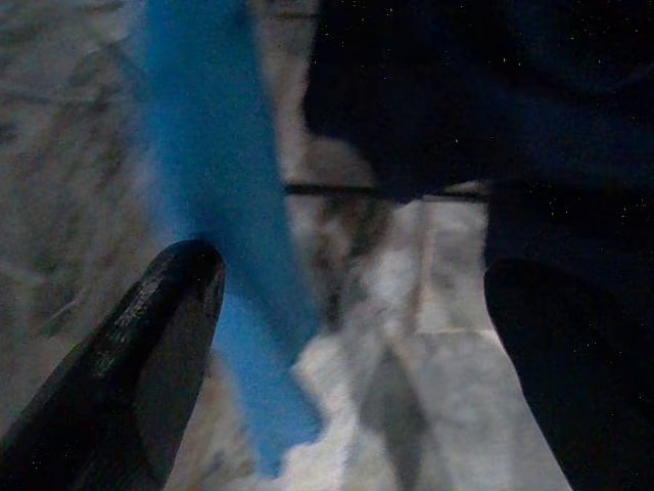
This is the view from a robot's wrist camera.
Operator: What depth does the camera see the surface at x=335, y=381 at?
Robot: 67.2 centimetres.
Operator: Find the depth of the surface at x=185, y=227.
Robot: 10.8 centimetres.
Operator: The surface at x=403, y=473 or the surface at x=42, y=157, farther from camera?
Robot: The surface at x=42, y=157.
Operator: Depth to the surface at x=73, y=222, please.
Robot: 82.1 centimetres.
